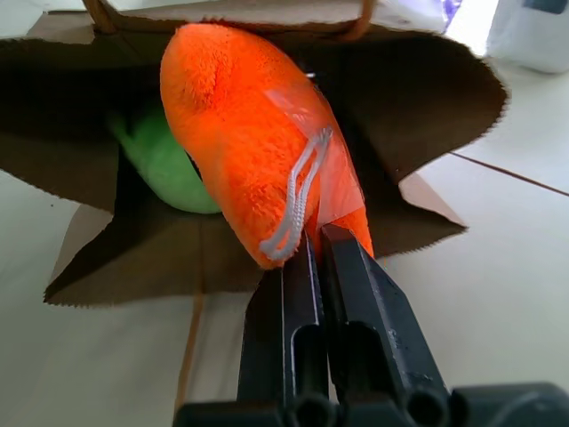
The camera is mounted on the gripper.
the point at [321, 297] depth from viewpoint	7.0 cm
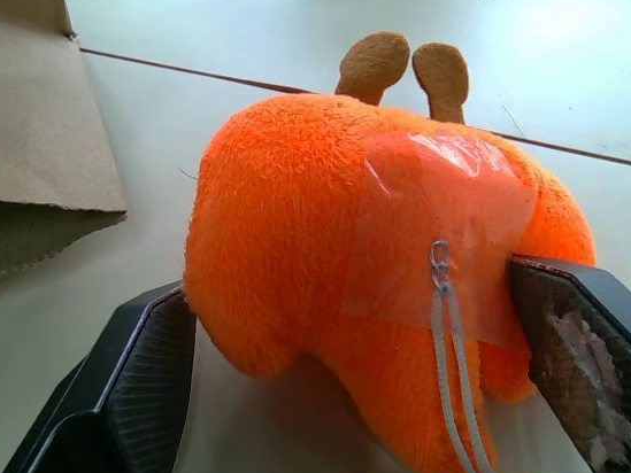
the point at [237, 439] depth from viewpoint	9.4 cm
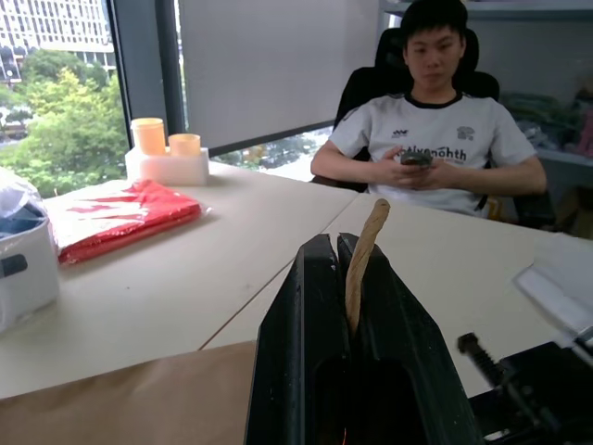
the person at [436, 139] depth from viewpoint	97.1 cm
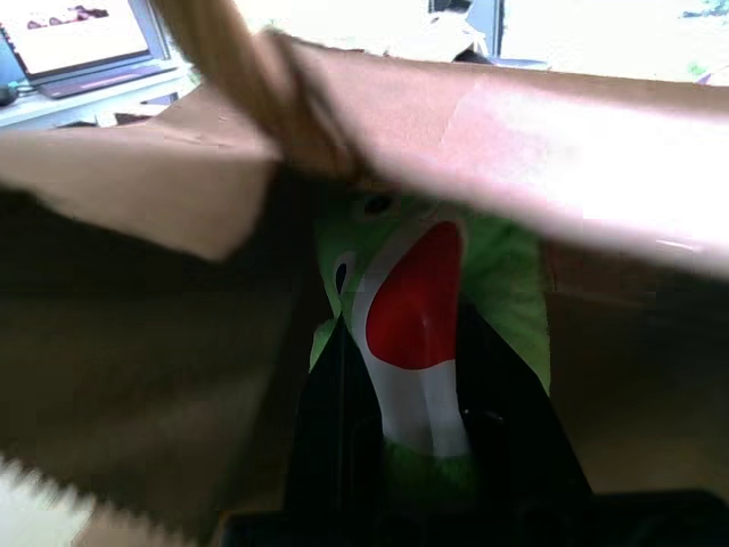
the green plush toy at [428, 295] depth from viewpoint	7.1 cm
